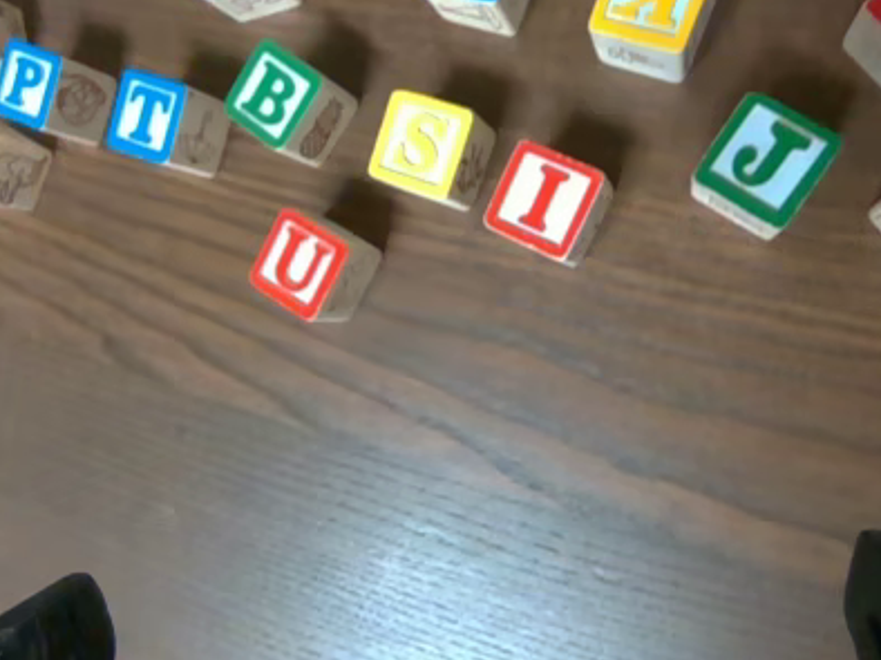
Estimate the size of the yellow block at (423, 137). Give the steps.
Real size ≈ 3.1 cm
Edges: (407, 191), (435, 99)
Size in the image = √((435 - 407)² + (191 - 99)²) = 96 px
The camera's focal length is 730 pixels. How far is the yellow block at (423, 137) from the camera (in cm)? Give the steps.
Distance = focal length · real size / size in the image = 730 · 3.1 / 96 = 23.6 cm
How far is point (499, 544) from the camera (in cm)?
26.6
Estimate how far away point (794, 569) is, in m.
0.235
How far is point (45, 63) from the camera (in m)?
0.284
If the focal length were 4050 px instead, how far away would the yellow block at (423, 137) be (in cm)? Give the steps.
Distance = focal length · real size / size in the image = 4050 · 3.1 / 96 = 130.8 cm
